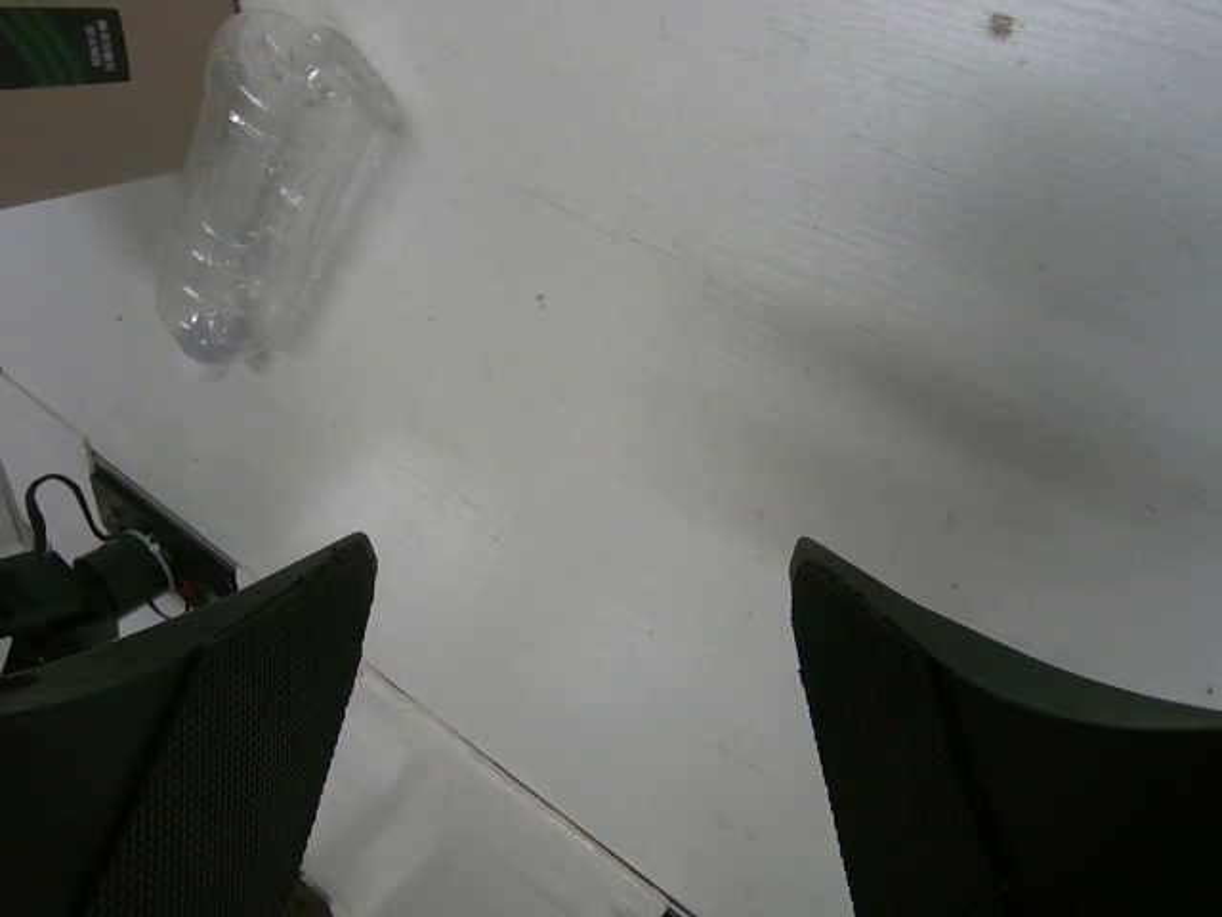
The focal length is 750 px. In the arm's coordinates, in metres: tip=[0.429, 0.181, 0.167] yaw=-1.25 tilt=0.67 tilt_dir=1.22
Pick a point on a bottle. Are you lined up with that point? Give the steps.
Bottle: at (287, 125)
Going straight down, the gripper lands at: (822, 347)
Gap right in the picture: about -0.209 m
Gap up in the picture: about 0.067 m
Picture right, in the arm's axes = (cos(yaw), sin(yaw)) = (cos(-1.25), sin(-1.25)) = (0.315, -0.949)
Picture up, in the arm's axes = (-sin(yaw), cos(yaw)) = (0.949, 0.315)
Move = gap right * picture right + gap up * picture up = -0.209 * (0.315, -0.949) + 0.067 * (0.949, 0.315) = (-0.002, 0.219) m
Goal = tip + move = (0.429, 0.181) + (-0.002, 0.219) = (0.427, 0.400) m
Length of the move = sqrt((-0.002)^2 + 0.219^2) = 0.219 m
Lined up (within 0.02 m)? 0.219 >= 0.02, so no
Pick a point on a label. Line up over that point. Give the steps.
Label: at (73, 46)
Going straight down, the gripper lands at: (822, 347)
Gap right in the picture: about -0.282 m
Gap up in the picture: about 0.095 m
Picture right, in the arm's axes = (cos(yaw), sin(yaw)) = (cos(-1.25), sin(-1.25)) = (0.315, -0.949)
Picture up, in the arm's axes = (-sin(yaw), cos(yaw)) = (0.949, 0.315)
Move = gap right * picture right + gap up * picture up = -0.282 * (0.315, -0.949) + 0.095 * (0.949, 0.315) = (0.001, 0.298) m
Goal = tip + move = (0.429, 0.181) + (0.001, 0.298) = (0.430, 0.479) m
Length of the move = sqrt(0.001^2 + 0.298^2) = 0.298 m
Already lined up (within 0.02 m)? 0.298 >= 0.02, so no
